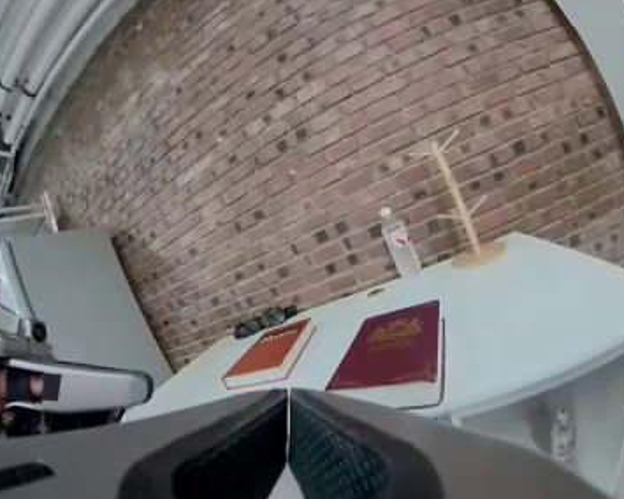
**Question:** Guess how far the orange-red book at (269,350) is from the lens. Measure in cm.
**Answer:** 62.0

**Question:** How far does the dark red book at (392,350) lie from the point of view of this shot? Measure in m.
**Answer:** 0.373

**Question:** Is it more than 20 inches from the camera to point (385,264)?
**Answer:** Yes.

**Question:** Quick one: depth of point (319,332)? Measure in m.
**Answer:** 0.708

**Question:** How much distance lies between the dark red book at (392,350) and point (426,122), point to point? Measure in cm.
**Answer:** 72.7

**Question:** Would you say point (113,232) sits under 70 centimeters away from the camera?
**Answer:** No.

